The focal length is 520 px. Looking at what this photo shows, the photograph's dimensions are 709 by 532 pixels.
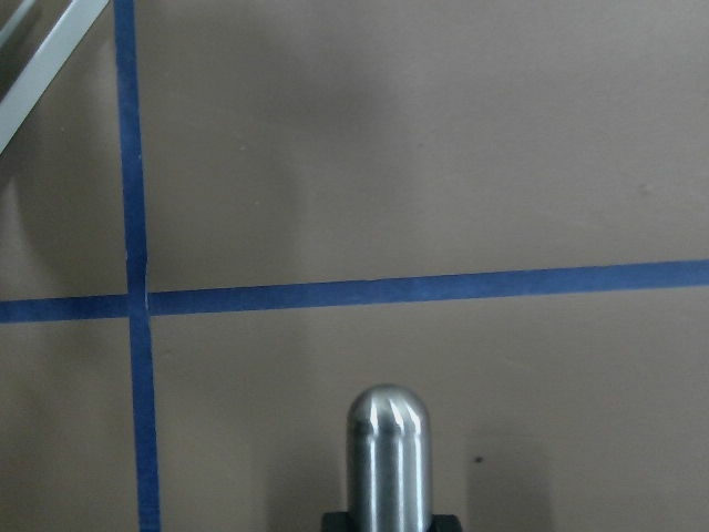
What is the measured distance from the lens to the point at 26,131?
228mm

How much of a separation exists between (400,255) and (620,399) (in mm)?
99

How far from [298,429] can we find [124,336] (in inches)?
3.31

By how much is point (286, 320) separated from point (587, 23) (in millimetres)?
167

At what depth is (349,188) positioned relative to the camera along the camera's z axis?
0.687 feet

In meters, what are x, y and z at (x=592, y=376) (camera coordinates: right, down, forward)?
(0.090, 0.041, 0.195)

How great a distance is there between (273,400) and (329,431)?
0.086 ft

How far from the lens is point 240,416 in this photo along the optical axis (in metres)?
0.212

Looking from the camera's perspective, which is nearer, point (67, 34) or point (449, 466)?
point (449, 466)

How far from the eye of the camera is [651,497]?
0.624 ft

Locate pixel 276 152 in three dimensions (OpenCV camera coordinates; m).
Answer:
(-0.033, -0.048, 0.214)

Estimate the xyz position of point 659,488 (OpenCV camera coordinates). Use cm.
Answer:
(11.3, 8.1, 19.0)

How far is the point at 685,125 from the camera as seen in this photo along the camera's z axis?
19.4cm

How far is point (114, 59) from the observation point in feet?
0.734

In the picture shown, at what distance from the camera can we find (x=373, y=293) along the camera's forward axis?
0.207 metres

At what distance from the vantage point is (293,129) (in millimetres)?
213

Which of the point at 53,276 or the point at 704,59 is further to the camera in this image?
the point at 53,276

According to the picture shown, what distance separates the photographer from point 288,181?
0.213 metres

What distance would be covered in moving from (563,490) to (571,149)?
0.130 metres

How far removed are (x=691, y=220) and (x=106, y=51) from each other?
0.249m
